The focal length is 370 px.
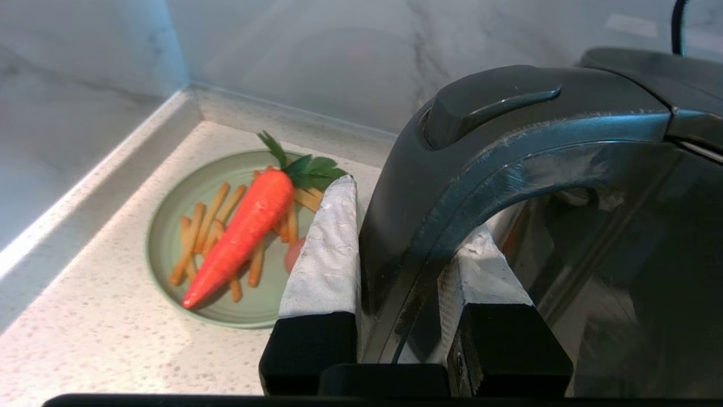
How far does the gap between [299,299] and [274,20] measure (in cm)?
35.3

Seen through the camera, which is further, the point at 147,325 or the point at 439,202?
the point at 147,325

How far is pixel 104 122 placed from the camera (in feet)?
1.155

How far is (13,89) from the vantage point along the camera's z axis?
26.8cm

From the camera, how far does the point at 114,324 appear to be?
0.308m

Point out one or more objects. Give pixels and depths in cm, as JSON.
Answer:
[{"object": "plate", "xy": [169, 226], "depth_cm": 35.7}]

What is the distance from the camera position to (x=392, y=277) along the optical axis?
0.331 feet

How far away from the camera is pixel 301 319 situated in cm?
8.1

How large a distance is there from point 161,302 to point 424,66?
32.4 cm

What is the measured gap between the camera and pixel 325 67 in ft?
1.258

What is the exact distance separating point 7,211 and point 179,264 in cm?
13.2

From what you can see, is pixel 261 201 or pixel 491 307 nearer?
pixel 491 307

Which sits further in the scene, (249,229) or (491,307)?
(249,229)

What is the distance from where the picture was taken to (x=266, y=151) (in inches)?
16.09

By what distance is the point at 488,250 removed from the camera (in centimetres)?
10.0

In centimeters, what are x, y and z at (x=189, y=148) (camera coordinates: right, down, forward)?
(-20.9, -7.4, 44.3)

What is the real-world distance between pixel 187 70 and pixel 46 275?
26.6 cm

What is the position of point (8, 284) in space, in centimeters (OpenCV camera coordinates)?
(-28.2, 5.9, 28.9)
